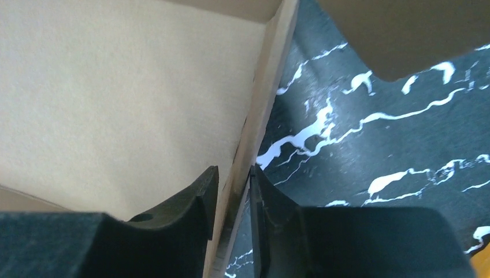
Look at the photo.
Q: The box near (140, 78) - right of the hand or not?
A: No
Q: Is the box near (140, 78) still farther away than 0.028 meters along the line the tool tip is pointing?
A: Yes
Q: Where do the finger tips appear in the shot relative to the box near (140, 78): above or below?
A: Below
